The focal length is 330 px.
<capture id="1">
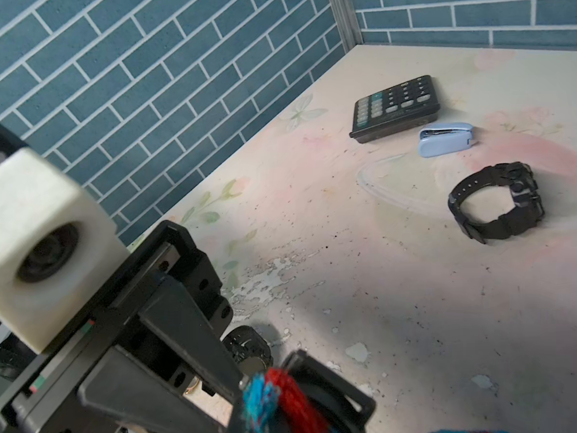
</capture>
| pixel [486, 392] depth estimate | 27.5 cm. |
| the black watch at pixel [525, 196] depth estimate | 32.4 cm. |
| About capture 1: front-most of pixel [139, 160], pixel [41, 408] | Pixel [41, 408]. |
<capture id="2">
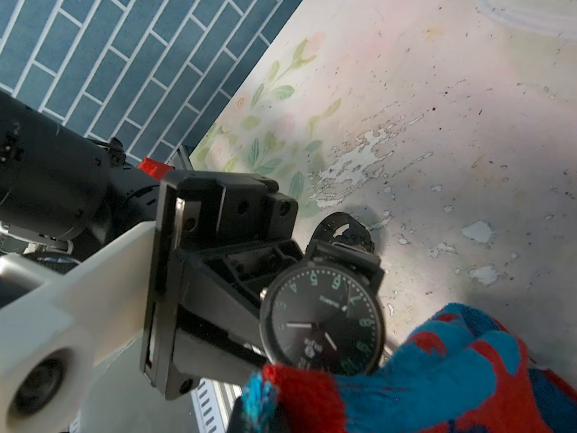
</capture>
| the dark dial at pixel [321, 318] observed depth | 10.9 cm. |
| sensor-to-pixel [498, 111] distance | 32.8 cm. |
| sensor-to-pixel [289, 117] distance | 50.8 cm. |
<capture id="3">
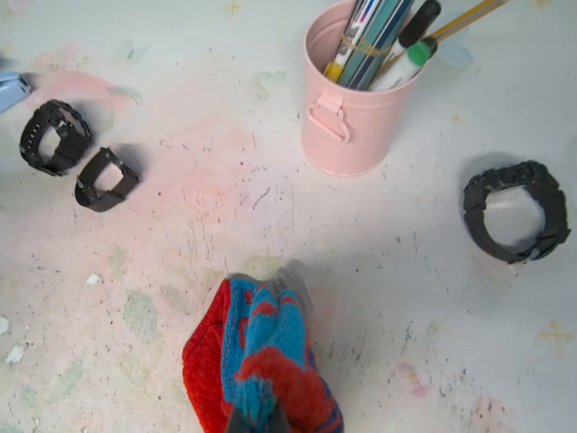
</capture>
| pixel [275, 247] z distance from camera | 33.1 cm. |
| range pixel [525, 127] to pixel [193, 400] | 42.1 cm. |
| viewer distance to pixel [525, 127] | 38.8 cm. |
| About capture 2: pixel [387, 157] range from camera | 38.2 cm. |
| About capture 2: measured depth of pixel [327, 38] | 51.5 cm. |
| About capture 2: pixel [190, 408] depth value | 42.9 cm. |
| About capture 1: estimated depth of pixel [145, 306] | 12.2 cm. |
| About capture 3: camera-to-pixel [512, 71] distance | 41.7 cm. |
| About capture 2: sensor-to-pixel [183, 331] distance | 13.5 cm. |
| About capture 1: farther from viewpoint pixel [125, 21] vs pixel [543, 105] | Pixel [125, 21]. |
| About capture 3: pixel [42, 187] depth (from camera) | 35.2 cm. |
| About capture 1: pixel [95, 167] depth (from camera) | 61.9 cm. |
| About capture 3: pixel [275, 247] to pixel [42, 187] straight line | 28.3 cm. |
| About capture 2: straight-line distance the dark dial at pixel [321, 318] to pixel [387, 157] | 30.3 cm. |
